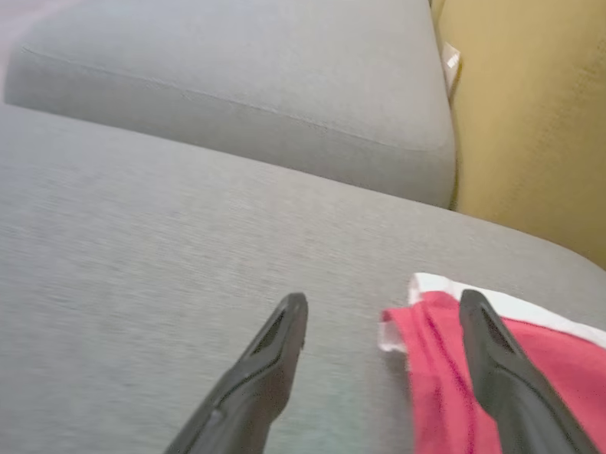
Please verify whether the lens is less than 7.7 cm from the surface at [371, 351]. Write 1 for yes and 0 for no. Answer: 0
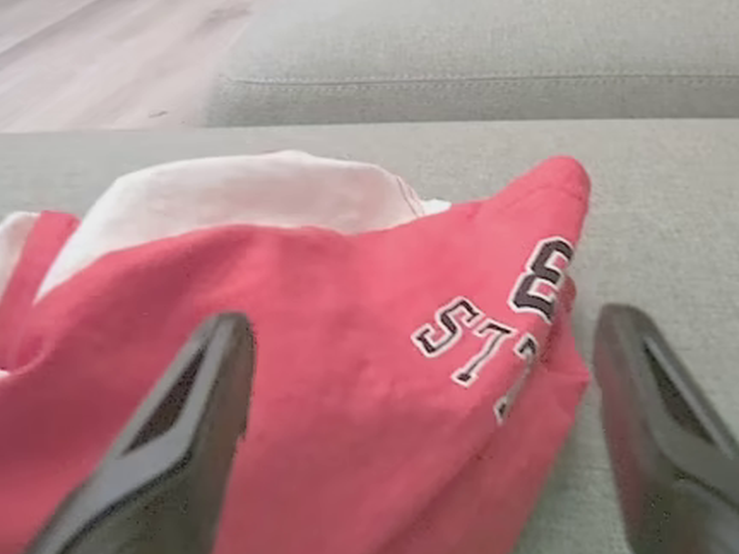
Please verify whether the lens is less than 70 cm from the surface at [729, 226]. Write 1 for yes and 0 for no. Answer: 1
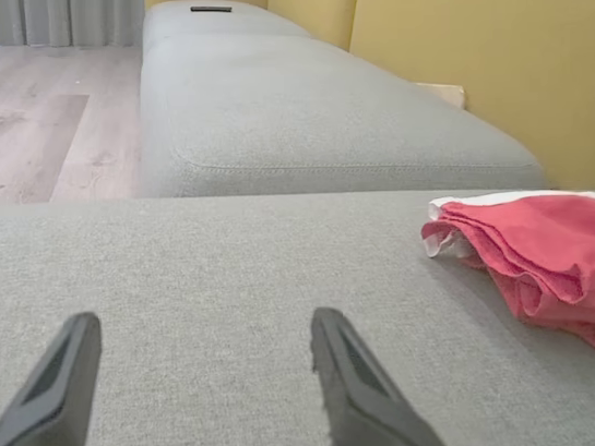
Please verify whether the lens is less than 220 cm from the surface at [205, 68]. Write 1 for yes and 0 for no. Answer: 1
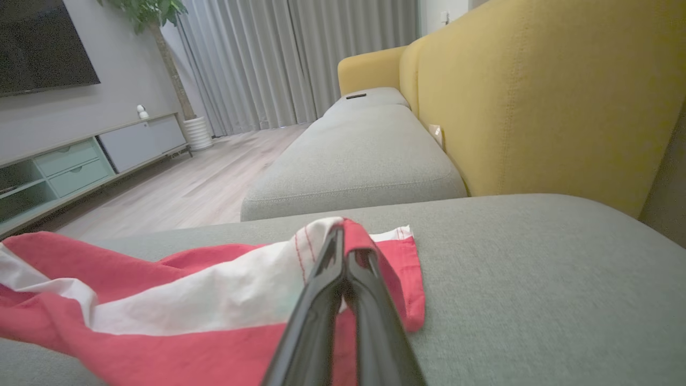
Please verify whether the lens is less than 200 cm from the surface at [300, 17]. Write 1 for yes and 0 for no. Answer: 0
